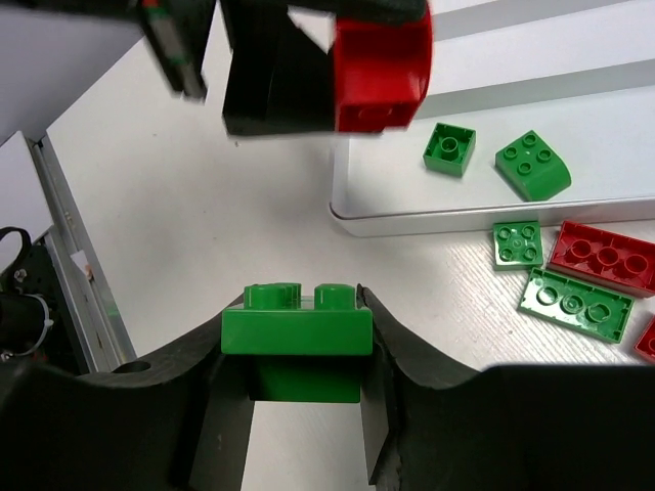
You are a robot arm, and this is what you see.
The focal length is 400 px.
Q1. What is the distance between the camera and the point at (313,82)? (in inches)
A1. 7.5 in.

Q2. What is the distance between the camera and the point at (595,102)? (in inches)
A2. 12.1 in.

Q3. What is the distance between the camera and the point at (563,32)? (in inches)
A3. 13.0 in.

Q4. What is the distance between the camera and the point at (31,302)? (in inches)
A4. 16.7 in.

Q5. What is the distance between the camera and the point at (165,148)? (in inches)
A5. 18.2 in.

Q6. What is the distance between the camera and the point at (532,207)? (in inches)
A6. 10.5 in.

